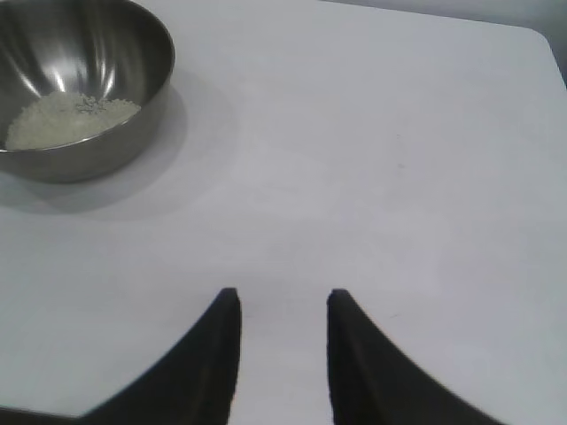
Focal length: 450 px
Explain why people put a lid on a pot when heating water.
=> A lid keeps the heat in, so the water boils sooner.
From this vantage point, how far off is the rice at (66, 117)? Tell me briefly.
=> Roughly 44.2 cm from the viewpoint.
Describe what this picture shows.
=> A gripper with two dark fingers is over a white table, with a metal bowl holding white grains at the upper left.
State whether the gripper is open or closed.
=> The gripper is open.
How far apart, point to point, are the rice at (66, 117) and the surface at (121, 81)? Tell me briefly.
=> Roughly 6.4 cm in a straight line.
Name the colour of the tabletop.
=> White
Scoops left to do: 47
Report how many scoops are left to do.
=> There are 47 scoops left to do.
